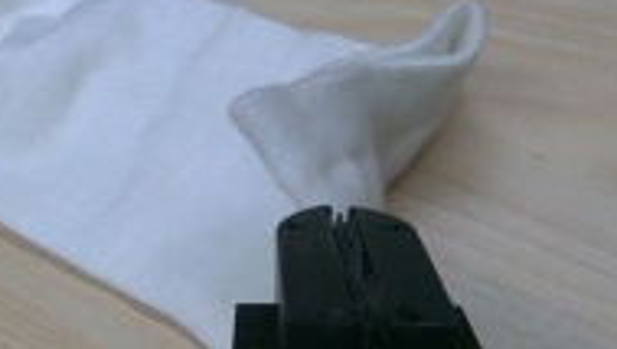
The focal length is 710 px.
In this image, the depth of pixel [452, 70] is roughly 127 mm.
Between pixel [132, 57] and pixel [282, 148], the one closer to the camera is pixel [282, 148].
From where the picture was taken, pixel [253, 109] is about 124 mm away.
